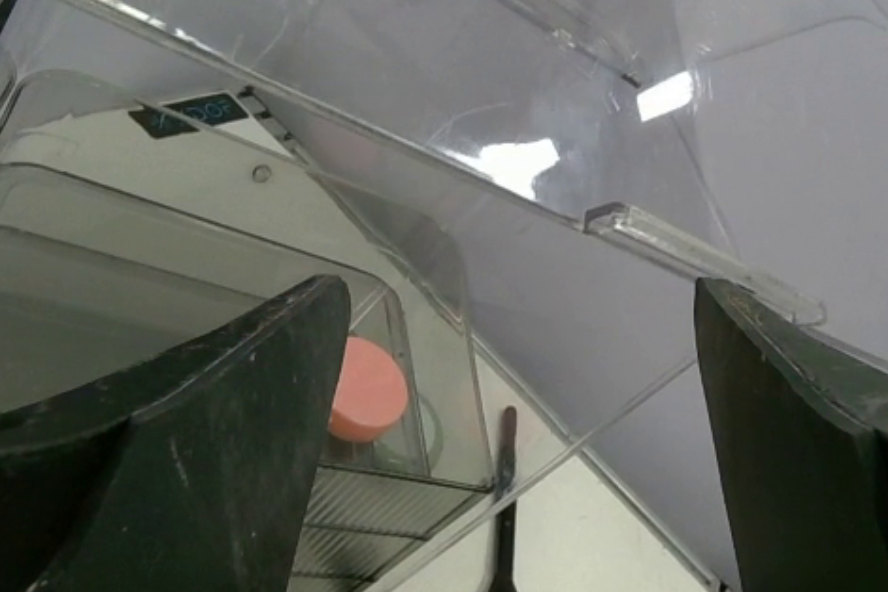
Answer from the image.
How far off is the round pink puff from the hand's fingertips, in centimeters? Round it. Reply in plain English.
About 27 cm from the round pink puff.
